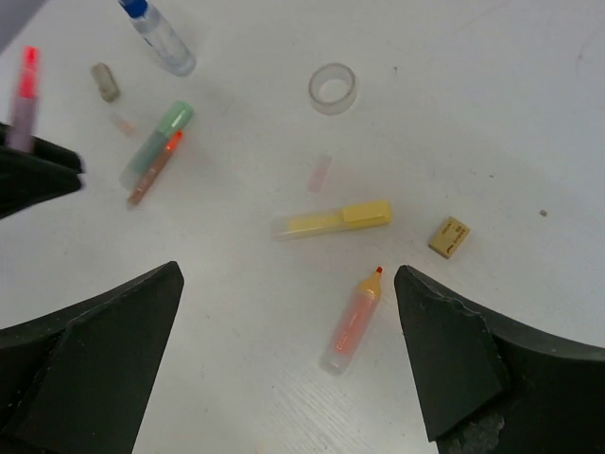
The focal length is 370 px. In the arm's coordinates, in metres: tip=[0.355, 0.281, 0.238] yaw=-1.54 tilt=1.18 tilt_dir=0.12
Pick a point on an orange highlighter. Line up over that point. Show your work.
Orange highlighter: at (354, 317)
Where the gripper would land: (346, 310)
Error right in the image ~ 0.008 m
Error up in the image ~ -0.007 m
Image right, in the arm's axes = (cos(yaw), sin(yaw)) = (cos(-1.54), sin(-1.54)) = (0.031, -1.000)
Image up, in the arm's axes = (-sin(yaw), cos(yaw)) = (1.000, 0.031)
Move = error right * image right + error up * image up = 0.008 * (0.031, -1.000) + (-0.007) * (1.000, 0.031) = (-0.007, -0.008) m
Target = tip + move = (0.355, 0.281) + (-0.007, -0.008) = (0.348, 0.273) m
Distance to move = sqrt((-0.007)**2 + (-0.008)**2) = 0.011 m
Lined up already (within 0.02 m)? 0.011 < 0.02, so yes
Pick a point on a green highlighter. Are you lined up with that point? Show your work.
Green highlighter: at (156, 142)
Where the gripper would land: (346, 310)
Error right in the image ~ -0.214 m
Error up in the image ~ 0.193 m
Image right, in the arm's axes = (cos(yaw), sin(yaw)) = (cos(-1.54), sin(-1.54)) = (0.031, -1.000)
Image up, in the arm's axes = (-sin(yaw), cos(yaw)) = (1.000, 0.031)
Move = error right * image right + error up * image up = -0.214 * (0.031, -1.000) + 0.193 * (1.000, 0.031) = (0.186, 0.220) m
Target = tip + move = (0.355, 0.281) + (0.186, 0.220) = (0.541, 0.501) m
Distance to move = sqrt(0.186**2 + 0.220**2) = 0.288 m
Lined up (within 0.02 m)? 0.288 >= 0.02, so no
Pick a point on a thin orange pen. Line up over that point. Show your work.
Thin orange pen: at (152, 172)
Where the gripper would land: (346, 310)
Error right in the image ~ -0.218 m
Error up in the image ~ 0.157 m
Image right, in the arm's axes = (cos(yaw), sin(yaw)) = (cos(-1.54), sin(-1.54)) = (0.031, -1.000)
Image up, in the arm's axes = (-sin(yaw), cos(yaw)) = (1.000, 0.031)
Move = error right * image right + error up * image up = -0.218 * (0.031, -1.000) + 0.157 * (1.000, 0.031) = (0.150, 0.223) m
Target = tip + move = (0.355, 0.281) + (0.150, 0.223) = (0.505, 0.504) m
Distance to move = sqrt(0.150**2 + 0.223**2) = 0.269 m
Lined up already (within 0.02 m)? 0.269 >= 0.02, so no
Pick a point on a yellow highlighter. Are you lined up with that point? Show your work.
Yellow highlighter: at (331, 220)
Where the gripper would land: (346, 310)
Error right in the image ~ -0.011 m
Error up in the image ~ 0.084 m
Image right, in the arm's axes = (cos(yaw), sin(yaw)) = (cos(-1.54), sin(-1.54)) = (0.031, -1.000)
Image up, in the arm's axes = (-sin(yaw), cos(yaw)) = (1.000, 0.031)
Move = error right * image right + error up * image up = -0.011 * (0.031, -1.000) + 0.084 * (1.000, 0.031) = (0.084, 0.014) m
Target = tip + move = (0.355, 0.281) + (0.084, 0.014) = (0.439, 0.295) m
Distance to move = sqrt(0.084**2 + 0.014**2) = 0.085 m
Lined up (within 0.02 m)? 0.085 >= 0.02, so no
